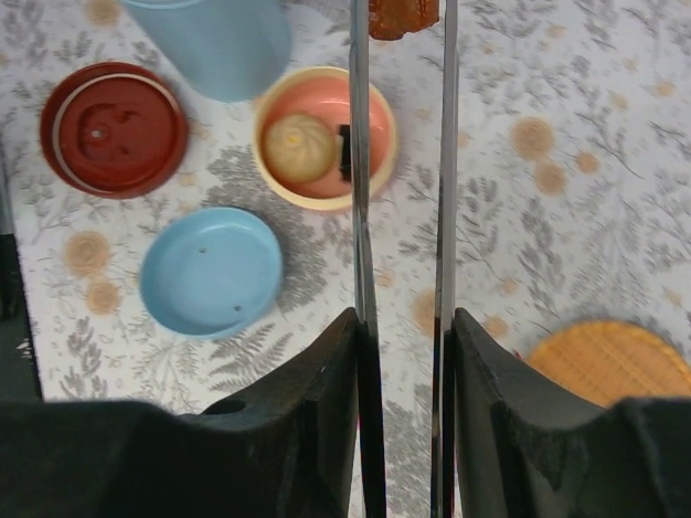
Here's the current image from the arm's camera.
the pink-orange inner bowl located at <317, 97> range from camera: 41.5 centimeters
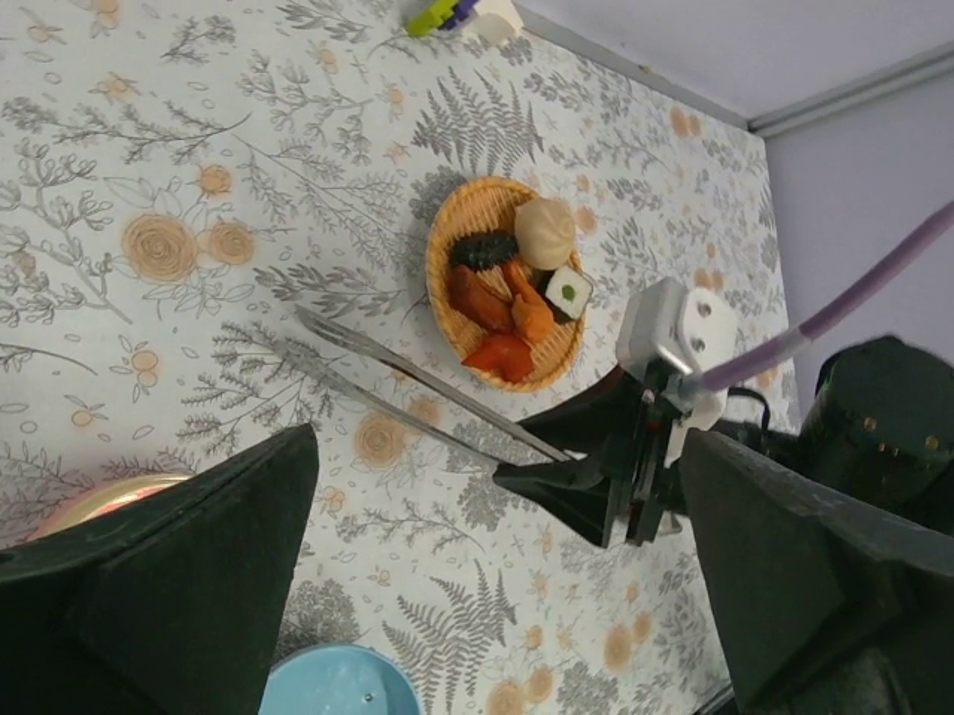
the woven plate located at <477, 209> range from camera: 51.5 centimeters
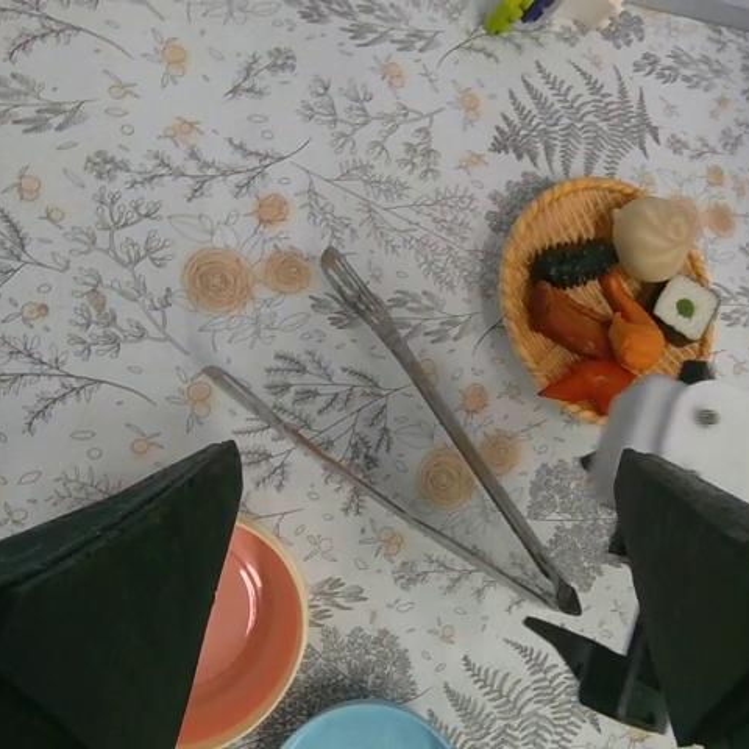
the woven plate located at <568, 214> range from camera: 46.8 centimeters
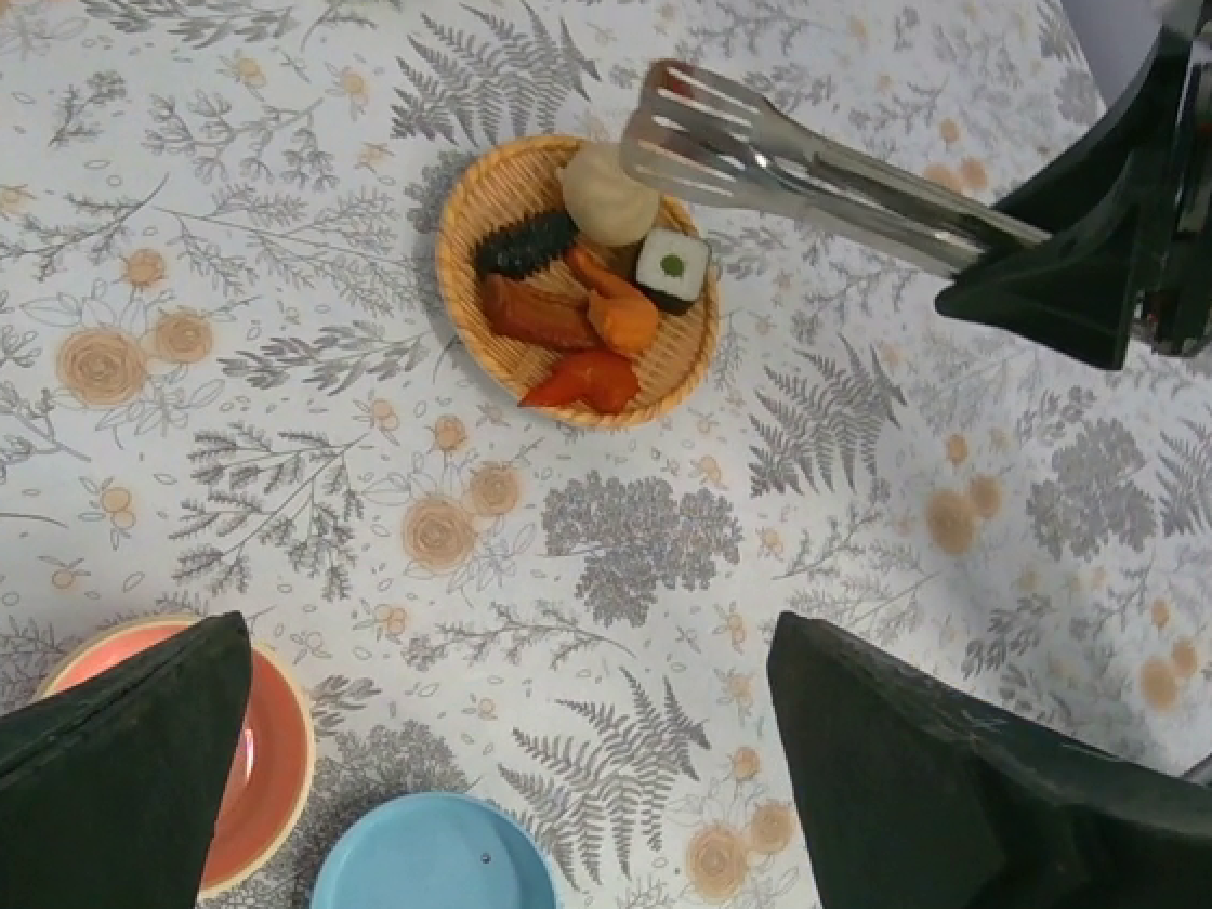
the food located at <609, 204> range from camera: 52.0 centimeters
